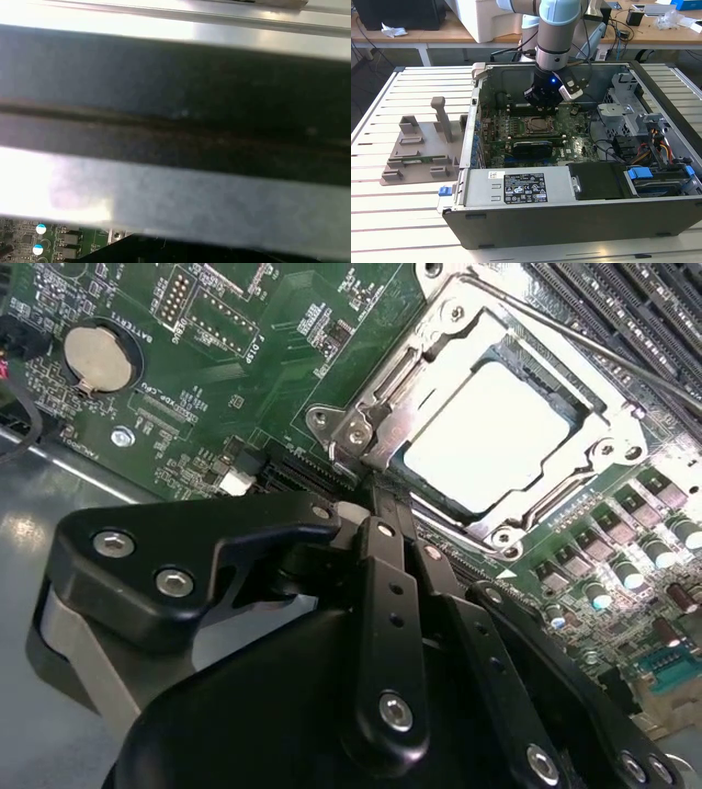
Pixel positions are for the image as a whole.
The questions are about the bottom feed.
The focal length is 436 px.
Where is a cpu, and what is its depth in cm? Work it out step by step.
Location: (487, 437)
Opposite edges: (445, 494), (535, 389)
Apparent size = sqrt((535 - 445)^2 + (494 - 389)^2) = 138 px
Actual size: about 4.4 cm
Distance = focal length * actual size / apparent size = 436 * 4.4 / 138 = 13.9 cm
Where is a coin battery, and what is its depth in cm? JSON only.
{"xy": [97, 355], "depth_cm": 13.2}
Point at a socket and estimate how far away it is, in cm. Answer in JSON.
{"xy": [363, 428], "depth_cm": 14.3}
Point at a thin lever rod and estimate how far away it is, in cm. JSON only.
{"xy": [607, 351], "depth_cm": 13.2}
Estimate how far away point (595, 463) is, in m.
0.15
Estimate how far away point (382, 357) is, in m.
0.14
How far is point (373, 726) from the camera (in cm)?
6.1
